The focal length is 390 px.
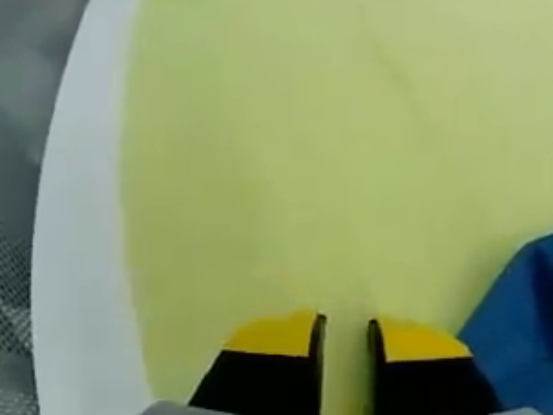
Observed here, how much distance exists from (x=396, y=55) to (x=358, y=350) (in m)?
0.150

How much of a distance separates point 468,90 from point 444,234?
81mm

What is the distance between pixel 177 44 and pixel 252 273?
0.532 feet

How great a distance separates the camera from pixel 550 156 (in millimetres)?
141

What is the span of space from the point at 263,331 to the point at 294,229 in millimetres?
54

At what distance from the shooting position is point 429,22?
0.649 feet

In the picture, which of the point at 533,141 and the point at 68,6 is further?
the point at 68,6

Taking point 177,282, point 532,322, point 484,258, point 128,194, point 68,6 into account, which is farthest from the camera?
point 68,6

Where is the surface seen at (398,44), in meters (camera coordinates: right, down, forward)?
(0.067, -0.089, 0.192)

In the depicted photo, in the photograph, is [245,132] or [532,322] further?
[245,132]

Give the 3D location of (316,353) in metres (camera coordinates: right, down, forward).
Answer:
(0.009, 0.038, 0.095)

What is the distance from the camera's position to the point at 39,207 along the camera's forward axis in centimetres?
18.7

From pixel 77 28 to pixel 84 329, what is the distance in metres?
0.277

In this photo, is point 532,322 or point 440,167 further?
point 440,167

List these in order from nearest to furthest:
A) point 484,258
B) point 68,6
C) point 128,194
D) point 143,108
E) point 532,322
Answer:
point 532,322
point 484,258
point 128,194
point 143,108
point 68,6

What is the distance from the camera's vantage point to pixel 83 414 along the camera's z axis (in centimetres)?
12.9

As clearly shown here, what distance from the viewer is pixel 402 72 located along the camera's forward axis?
18.2 cm

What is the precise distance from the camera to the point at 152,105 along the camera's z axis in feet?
0.670

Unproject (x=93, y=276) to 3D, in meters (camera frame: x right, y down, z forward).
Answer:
(-0.082, 0.033, 0.159)

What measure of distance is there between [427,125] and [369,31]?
77mm

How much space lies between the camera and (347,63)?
0.192 metres

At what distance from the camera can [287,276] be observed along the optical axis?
0.469 feet

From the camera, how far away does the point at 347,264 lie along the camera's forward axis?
0.461 feet
